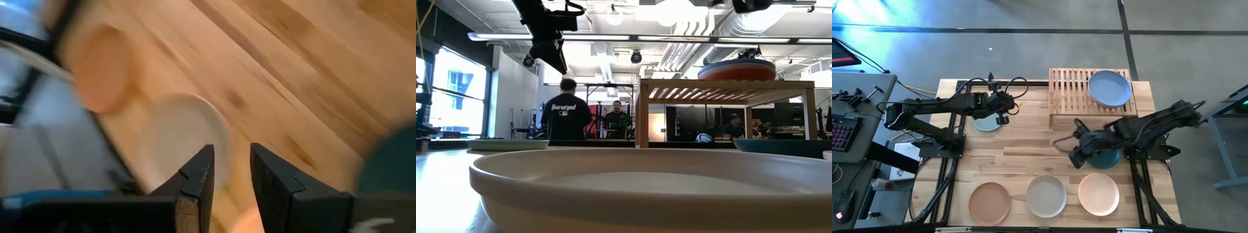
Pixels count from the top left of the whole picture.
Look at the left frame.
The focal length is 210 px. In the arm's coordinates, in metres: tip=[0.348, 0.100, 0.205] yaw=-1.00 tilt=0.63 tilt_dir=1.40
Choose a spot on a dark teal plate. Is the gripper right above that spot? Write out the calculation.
Dark teal plate: at (390, 161)
Spot straight below the gripper: (293, 136)
Offset right in the picture ≈ 0.110 m
Offset up in the picture ≈ -0.028 m
Picture right, in the arm's axes = (cos(yaw), sin(yaw)) = (cos(-1.00), sin(-1.00)) = (0.540, -0.841)
Picture up, in the arm's axes = (-sin(yaw), cos(yaw)) = (0.841, 0.540)
Move = offset right × picture right + offset up × picture up = 0.110 × (0.540, -0.841) + (-0.028) × (0.841, 0.540) = (0.036, -0.108) m
Target = tip + move = (0.348, 0.100) + (0.036, -0.108) = (0.384, -0.008) m
Distance to move = √(0.036² + (-0.108)²) = 0.114 m
Lined up (within 0.02 m)? 0.114 ≥ 0.02, so no
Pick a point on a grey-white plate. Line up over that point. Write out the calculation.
Grey-white plate: at (185, 140)
Spot straight below the gripper: (293, 136)
Offset right in the picture ≈ -0.180 m
Offset up in the picture ≈ -0.009 m
Picture right, in the arm's axes = (cos(yaw), sin(yaw)) = (cos(-1.00), sin(-1.00)) = (0.540, -0.841)
Picture up, in the arm's axes = (-sin(yaw), cos(yaw)) = (0.841, 0.540)
Move = offset right × picture right + offset up × picture up = -0.180 × (0.540, -0.841) + (-0.009) × (0.841, 0.540) = (-0.105, 0.147) m
Target = tip + move = (0.348, 0.100) + (-0.105, 0.147) = (0.243, 0.247) m
Distance to move = √((-0.105)² + 0.147²) = 0.181 m
Lined up already (within 0.02 m)? 0.181 ≥ 0.02, so no
